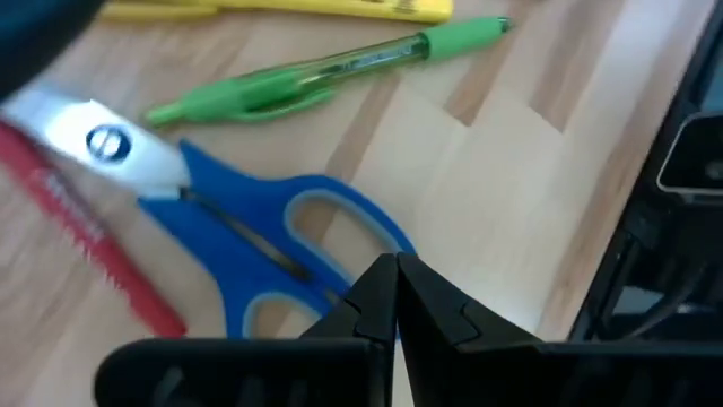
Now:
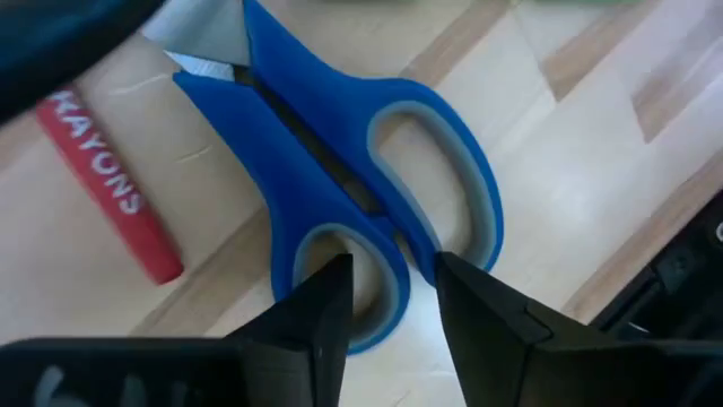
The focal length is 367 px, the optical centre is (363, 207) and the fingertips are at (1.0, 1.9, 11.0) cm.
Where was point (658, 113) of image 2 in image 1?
[560, 104]
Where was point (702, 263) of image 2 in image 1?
[666, 215]
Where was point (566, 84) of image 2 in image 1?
[470, 112]
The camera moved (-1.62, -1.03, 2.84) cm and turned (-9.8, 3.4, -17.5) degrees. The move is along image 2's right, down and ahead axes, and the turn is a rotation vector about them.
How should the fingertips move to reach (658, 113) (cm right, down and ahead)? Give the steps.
In image 1: (560, 104)
Lens distortion: small
Corrected for the turn = (560, 104) rotated by (9.8, -3.4, 17.5) degrees = (573, 102)
Disparity in x = 573 - 658 = -85 px
Pixels from centre = 573 - 363 = 210 px
Depth = (focal length × move right - pixels from centre × move ahead) / disparity = (367 × (-1.62) - 210 × 2.84) / (-85) = (-594.54 - 596.4) / (-85) = -1190.94 / (-85) = 14.0 cm
Right of the camera = (x - centre x) × depth / focal length = (658 - 363) × 14.0 / 367 = 11.3 cm
Down from the camera = (y - centre y) × depth / focal length = (113 - 207) × 14.0 / 367 = -3.6 cm
Offset = (right, down, depth) - fingertips = (11.3, -3.6, 14.0) - (1.0, 1.9, 11.0) = (10.3, -5.5, 3.0) cm
Is that point where the fingertips would close? no
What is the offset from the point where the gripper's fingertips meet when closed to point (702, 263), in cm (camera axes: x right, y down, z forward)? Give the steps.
In image 1: (666, 215)
Lens distortion: small
Corrected for the turn = (666, 215) rotated by (9.8, -3.4, 17.5) degrees = (623, 237)
Disparity in x = 623 - 702 = -79 px
Pixels from centre = 623 - 363 = 260 px
Depth = (focal length × move right - pixels from centre × move ahead) / disparity = (367 × (-1.62) - 260 × 2.84) / (-79) = (-594.54 - 738.4) / (-79) = -1332.94 / (-79) = 16.9 cm
Right of the camera ≈ 15.8 cm
Down from the camera ≈ 2.6 cm
Offset = (right, down, depth) - fingertips = (15.8, 2.6, 16.9) - (1.0, 1.9, 11.0) = (14.8, 0.7, 5.9) cm
Is that point where the fingertips would close? no
